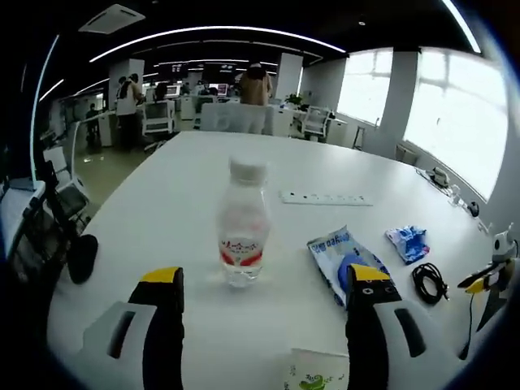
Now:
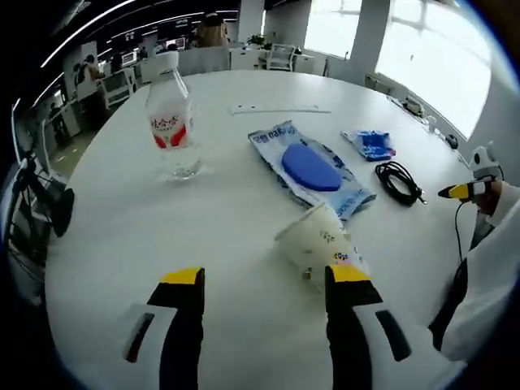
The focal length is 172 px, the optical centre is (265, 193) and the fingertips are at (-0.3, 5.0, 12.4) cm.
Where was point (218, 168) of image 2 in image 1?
[275, 277]
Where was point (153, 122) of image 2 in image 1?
[226, 242]
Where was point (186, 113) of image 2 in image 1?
[266, 241]
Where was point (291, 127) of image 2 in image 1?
[346, 233]
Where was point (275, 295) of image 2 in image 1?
out of view
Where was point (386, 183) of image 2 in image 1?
[420, 287]
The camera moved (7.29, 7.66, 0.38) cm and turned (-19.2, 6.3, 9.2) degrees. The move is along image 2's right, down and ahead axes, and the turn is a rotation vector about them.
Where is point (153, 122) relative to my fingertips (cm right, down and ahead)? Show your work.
Match in image 1: (226, 242)
Lens distortion: too large to triangulate
Estimated depth ≈ 15.0 cm
Right of the camera ≈ -12.4 cm
Down from the camera ≈ -7.9 cm
From the fingertips = (right, down, depth) − fingertips = (-12.4, -7.9, 15.0) − (-0.3, 5.0, 12.4) = (-12.1, -12.9, 2.6) cm
Would the fingertips close on that exact spot? no
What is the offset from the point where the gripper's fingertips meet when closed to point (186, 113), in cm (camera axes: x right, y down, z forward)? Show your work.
Match in image 1: (266, 241)
Lens distortion: too large to triangulate
Estimated depth ≈ 16.3 cm
Right of the camera ≈ -8.8 cm
Down from the camera ≈ -8.9 cm
From the fingertips = (right, down, depth) − fingertips = (-8.8, -8.9, 16.3) − (-0.3, 5.0, 12.4) = (-8.5, -13.9, 3.9) cm
Would the fingertips close on that exact spot? no
